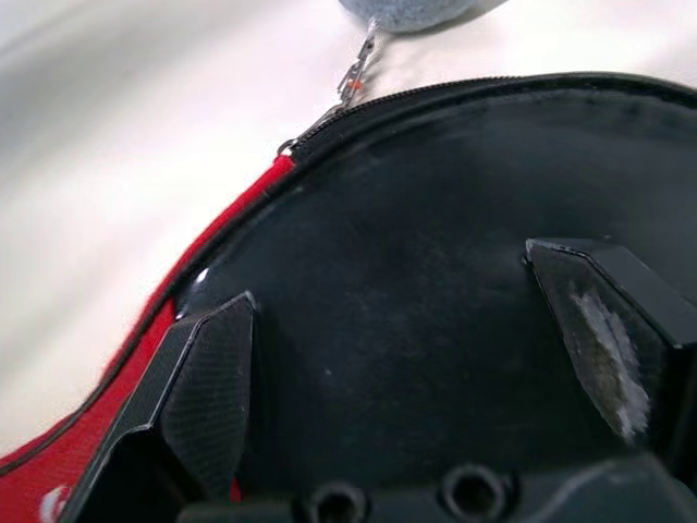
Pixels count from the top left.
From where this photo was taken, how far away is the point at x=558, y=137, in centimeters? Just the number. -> 10.4
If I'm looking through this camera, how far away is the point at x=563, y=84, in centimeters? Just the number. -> 10.7
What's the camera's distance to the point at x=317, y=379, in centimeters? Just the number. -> 9.2
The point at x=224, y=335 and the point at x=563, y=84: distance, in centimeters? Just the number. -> 10.1
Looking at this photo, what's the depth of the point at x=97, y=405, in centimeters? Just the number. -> 9.3
